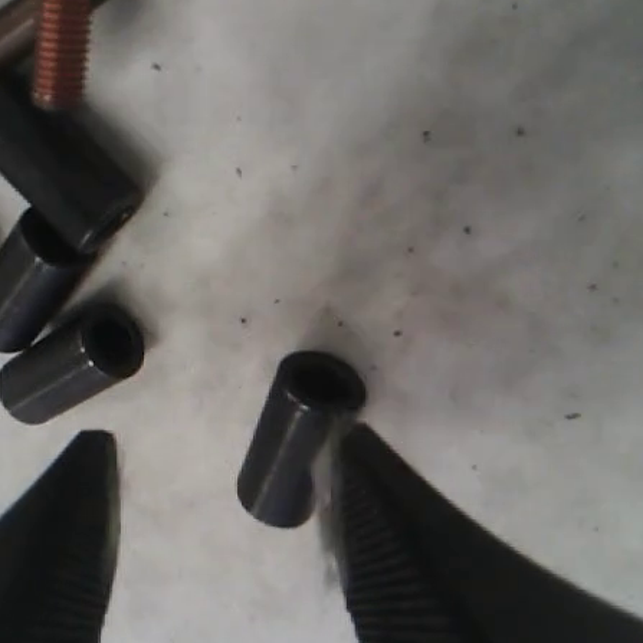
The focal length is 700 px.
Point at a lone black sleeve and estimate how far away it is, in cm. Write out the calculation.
Position in the image: (292, 438)
Edges: (269, 525), (332, 354)
Size in pixels = sqrt((332 - 269)**2 + (525 - 354)**2) = 182 px
Physical size ~ 3.8 cm
Distance = focal length * physical size / size in pixels = 700 * 3.8 / 182 = 14.6 cm
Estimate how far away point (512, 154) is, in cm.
11.3
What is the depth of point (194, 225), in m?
0.14
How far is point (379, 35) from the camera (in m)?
0.12
